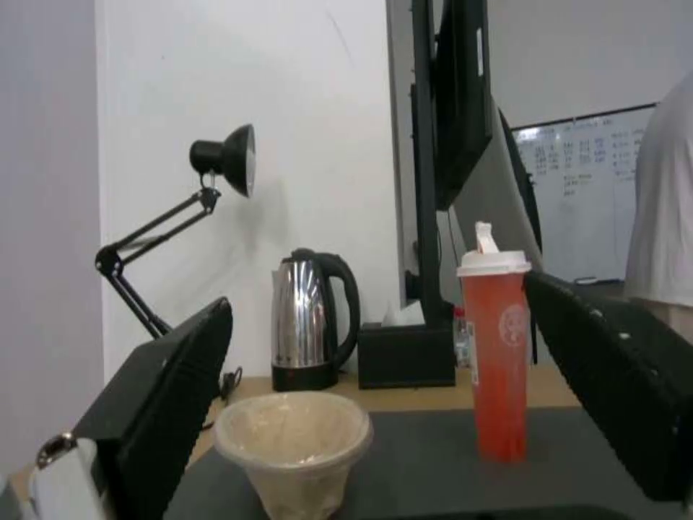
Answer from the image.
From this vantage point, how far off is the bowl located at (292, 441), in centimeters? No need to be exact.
42 cm.
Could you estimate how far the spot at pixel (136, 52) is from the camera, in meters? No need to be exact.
1.03 m.
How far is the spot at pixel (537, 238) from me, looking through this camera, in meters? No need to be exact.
1.76 m.
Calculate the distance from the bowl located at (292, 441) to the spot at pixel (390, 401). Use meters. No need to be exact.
0.28 m.
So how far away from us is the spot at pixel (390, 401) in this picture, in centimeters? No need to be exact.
66 cm.
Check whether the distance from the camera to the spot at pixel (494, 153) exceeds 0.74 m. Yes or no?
Yes.
